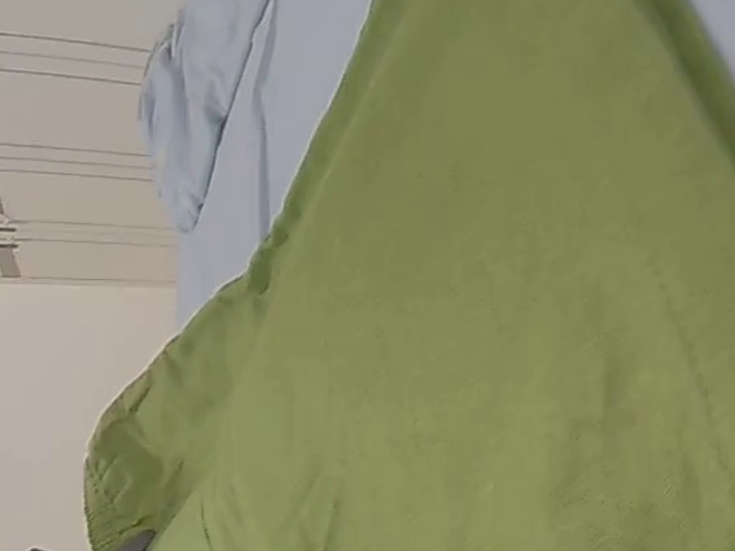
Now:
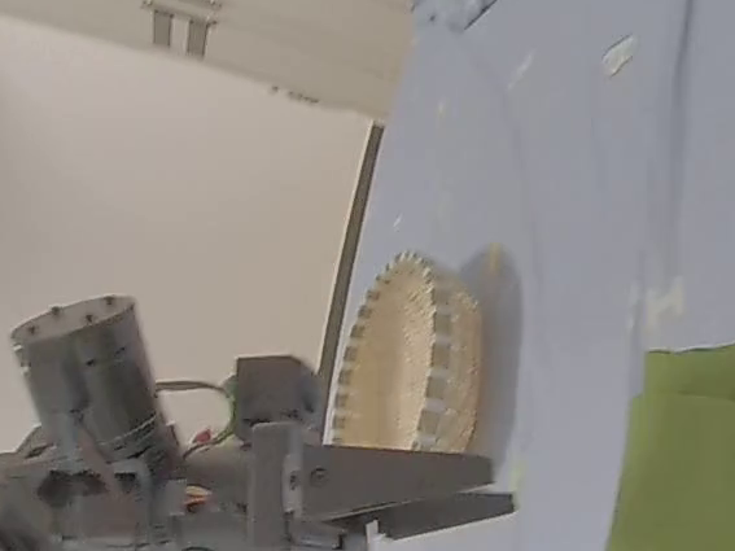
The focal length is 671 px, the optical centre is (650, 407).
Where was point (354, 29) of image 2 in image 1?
[146, 214]
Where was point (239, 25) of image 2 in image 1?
[38, 239]
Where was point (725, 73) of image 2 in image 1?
hidden
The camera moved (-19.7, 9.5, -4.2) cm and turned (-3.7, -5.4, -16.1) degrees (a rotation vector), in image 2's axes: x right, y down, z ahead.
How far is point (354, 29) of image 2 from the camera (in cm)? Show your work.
In image 1: (146, 214)
Lens distortion: too large to triangulate
Depth: about 172.7 cm
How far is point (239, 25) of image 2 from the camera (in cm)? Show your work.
In image 1: (38, 239)
Lens distortion: too large to triangulate
Depth: about 168.8 cm
